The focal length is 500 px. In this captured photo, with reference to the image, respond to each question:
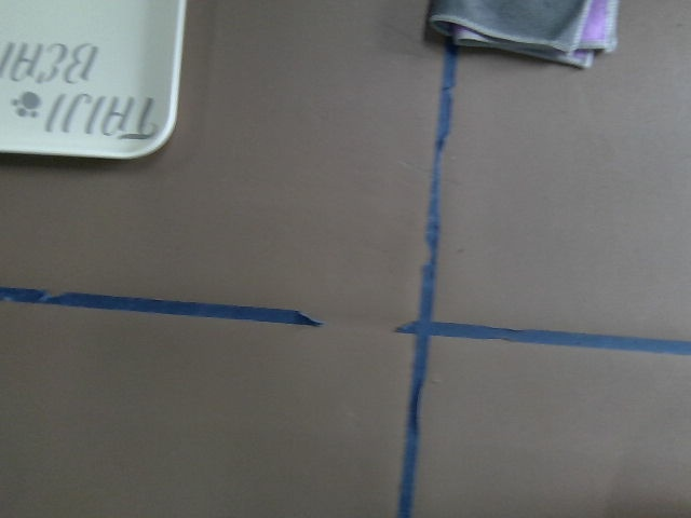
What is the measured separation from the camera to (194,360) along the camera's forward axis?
357 mm

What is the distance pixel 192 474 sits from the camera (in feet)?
1.16

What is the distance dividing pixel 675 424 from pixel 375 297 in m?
0.24

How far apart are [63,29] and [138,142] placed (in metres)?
0.10

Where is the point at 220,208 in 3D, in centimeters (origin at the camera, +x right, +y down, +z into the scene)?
(-9.2, -3.5, 36.3)

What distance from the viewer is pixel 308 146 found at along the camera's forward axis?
368 millimetres

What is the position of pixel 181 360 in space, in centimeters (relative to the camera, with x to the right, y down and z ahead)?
(-11.8, 7.4, 35.7)

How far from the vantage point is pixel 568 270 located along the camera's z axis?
1.217 feet

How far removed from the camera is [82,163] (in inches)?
14.22

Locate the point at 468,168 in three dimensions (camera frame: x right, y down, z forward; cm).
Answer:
(9.0, -6.6, 37.2)

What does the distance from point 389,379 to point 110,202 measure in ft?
0.78

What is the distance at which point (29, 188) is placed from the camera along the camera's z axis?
35.9cm

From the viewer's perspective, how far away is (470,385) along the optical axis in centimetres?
36.4

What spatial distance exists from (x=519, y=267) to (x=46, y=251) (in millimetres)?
343

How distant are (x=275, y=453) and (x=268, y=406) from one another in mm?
34

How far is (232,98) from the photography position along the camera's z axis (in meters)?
0.37

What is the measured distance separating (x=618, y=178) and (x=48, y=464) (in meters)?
0.46

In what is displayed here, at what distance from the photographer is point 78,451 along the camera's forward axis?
35.2cm
